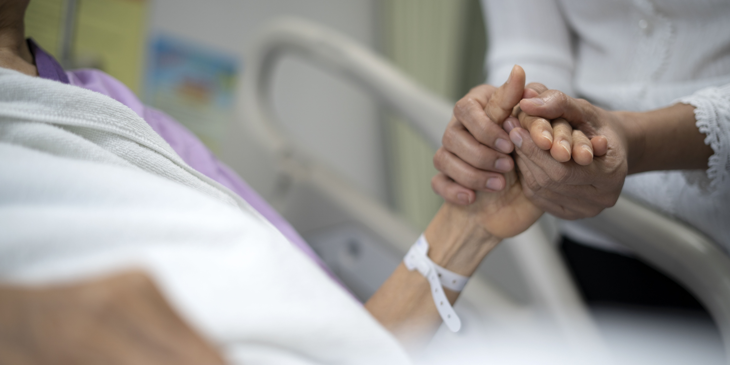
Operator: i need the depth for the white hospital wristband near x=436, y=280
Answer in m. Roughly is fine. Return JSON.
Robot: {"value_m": 0.43}
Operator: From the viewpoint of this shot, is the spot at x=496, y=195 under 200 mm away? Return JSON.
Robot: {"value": false}
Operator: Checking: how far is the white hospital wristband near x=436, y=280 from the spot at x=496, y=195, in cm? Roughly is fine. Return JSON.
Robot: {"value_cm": 9}
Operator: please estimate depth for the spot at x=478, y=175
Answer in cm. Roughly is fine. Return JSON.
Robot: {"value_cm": 41}
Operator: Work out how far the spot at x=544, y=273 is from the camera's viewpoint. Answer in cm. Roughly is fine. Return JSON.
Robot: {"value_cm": 53}
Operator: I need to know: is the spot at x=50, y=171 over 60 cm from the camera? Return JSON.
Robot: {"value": false}
